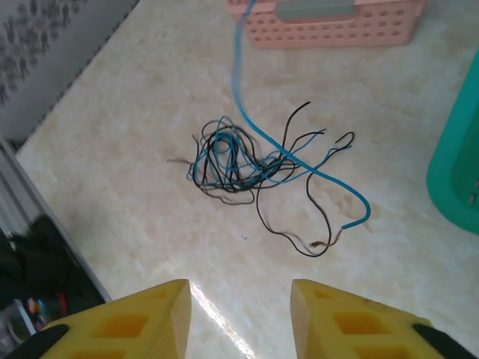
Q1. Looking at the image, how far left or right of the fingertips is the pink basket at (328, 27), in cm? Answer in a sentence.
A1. I'd say 10.0 centimetres right.

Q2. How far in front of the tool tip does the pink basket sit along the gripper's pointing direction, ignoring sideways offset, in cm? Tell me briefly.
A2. Around 29.7 centimetres forward.

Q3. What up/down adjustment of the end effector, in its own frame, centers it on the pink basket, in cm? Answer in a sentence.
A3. Jog 8.7 centimetres up.

